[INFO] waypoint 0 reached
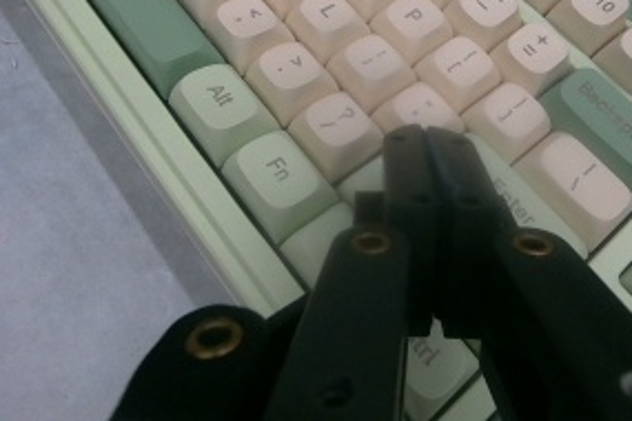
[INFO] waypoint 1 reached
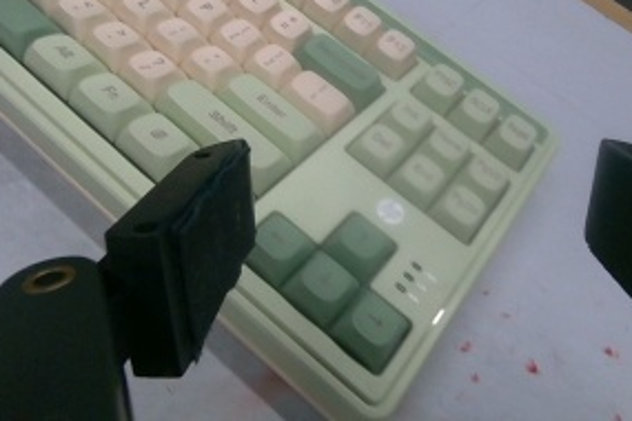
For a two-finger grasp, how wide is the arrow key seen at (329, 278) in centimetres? 1.6 centimeters
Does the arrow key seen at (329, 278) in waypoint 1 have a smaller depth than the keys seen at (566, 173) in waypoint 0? No
